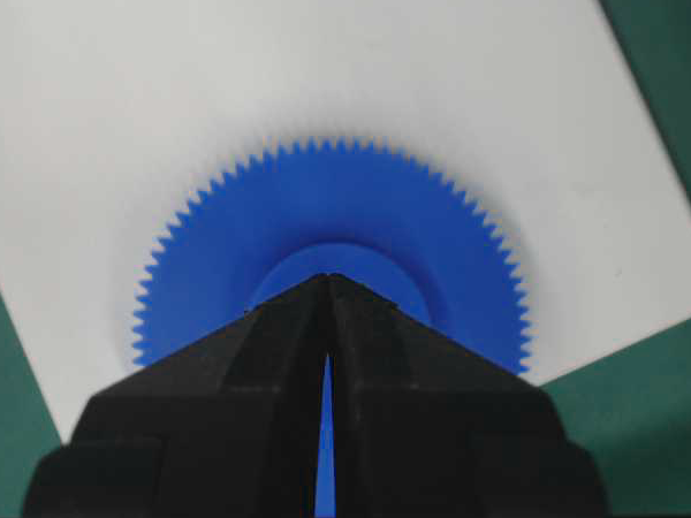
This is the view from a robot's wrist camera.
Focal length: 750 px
point (90, 437) or point (567, 319) farther away - point (567, 319)
point (206, 258) to point (643, 366) straight line - 15.1 centimetres
viewer distance to point (153, 117) - 24.1 centimetres
dist point (567, 319) to point (153, 117) - 14.9 centimetres
point-to-point distance point (90, 437)–point (426, 98) - 19.3 centimetres
point (206, 258) depth - 23.2 centimetres
